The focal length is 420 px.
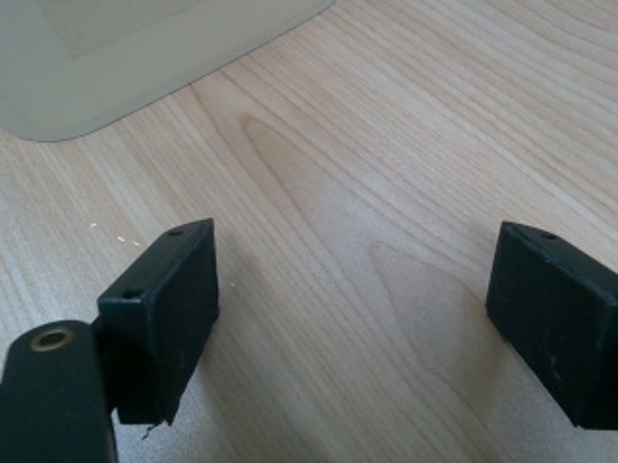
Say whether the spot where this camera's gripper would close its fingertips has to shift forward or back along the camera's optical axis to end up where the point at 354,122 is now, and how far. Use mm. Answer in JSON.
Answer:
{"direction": "forward", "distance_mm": 23}

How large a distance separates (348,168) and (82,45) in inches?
3.21

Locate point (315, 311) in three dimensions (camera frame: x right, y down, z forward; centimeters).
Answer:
(0.2, 2.0, 10.5)

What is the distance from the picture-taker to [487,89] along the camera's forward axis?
0.464ft

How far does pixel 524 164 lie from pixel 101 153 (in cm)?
13.0

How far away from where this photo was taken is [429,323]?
10.4cm

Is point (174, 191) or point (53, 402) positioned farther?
point (174, 191)

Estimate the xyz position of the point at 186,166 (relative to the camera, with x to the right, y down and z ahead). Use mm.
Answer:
(-37, -20, 128)

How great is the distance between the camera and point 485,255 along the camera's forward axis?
11.2 cm

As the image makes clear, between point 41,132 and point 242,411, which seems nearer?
point 242,411

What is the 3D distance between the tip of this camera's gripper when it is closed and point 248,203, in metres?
0.03

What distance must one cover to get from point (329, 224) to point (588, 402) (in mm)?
71

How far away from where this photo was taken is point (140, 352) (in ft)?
0.21

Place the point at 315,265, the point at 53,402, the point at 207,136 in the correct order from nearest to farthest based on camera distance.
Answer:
the point at 53,402
the point at 315,265
the point at 207,136

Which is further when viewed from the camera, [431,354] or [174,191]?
[174,191]

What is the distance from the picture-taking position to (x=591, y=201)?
0.12 meters

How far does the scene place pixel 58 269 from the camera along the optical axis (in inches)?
4.40

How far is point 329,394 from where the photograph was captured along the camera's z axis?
0.10 metres

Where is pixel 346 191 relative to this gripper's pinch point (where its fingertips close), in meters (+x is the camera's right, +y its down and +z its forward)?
(0.001, -0.020, 0.010)

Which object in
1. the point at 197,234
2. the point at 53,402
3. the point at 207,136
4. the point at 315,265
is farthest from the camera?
the point at 207,136

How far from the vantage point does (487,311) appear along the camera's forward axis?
0.343 ft

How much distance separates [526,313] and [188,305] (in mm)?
64

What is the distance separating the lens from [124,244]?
0.12 metres

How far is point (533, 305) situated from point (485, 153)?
2.57 inches

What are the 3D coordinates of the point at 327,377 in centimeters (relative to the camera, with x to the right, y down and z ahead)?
(0.4, 3.4, 9.8)

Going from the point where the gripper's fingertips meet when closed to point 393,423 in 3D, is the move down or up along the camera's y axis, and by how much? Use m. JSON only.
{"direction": "down", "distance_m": 0.034}
